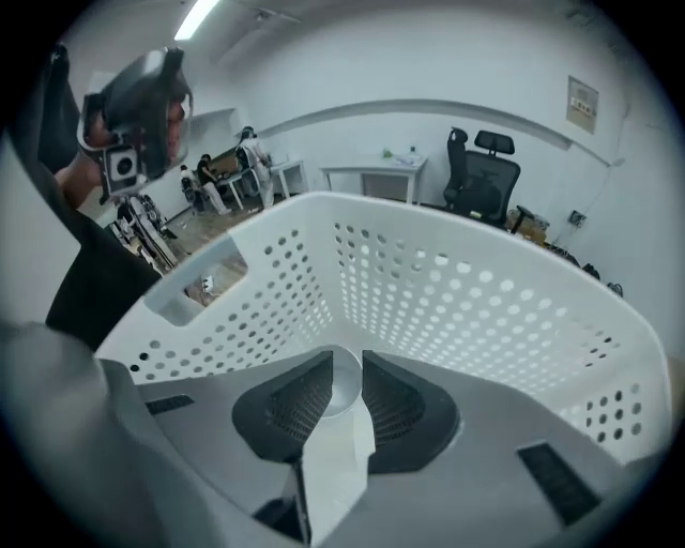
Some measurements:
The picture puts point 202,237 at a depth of 2.67 m.
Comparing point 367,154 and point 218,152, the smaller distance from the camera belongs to point 367,154.
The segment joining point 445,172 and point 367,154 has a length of 1.07 m.
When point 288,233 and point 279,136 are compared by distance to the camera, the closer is point 288,233.
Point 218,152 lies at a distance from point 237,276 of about 3.81 m.
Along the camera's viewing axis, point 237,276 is 1.67 m out.
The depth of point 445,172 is 1.68 m.
